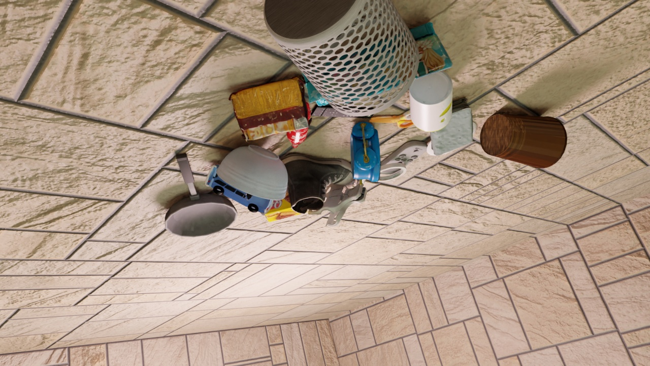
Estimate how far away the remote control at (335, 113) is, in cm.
93.8
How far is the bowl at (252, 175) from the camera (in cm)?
95.5
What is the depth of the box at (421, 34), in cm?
76.4
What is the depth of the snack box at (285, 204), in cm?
117.0
